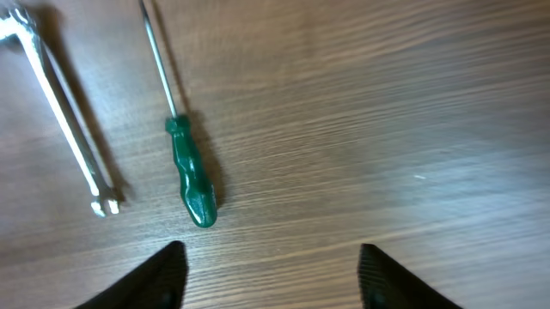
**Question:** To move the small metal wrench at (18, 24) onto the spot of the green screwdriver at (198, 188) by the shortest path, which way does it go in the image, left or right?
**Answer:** right

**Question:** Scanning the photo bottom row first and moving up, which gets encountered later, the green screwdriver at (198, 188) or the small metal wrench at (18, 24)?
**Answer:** the small metal wrench

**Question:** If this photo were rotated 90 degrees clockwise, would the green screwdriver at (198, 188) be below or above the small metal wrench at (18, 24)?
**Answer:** below

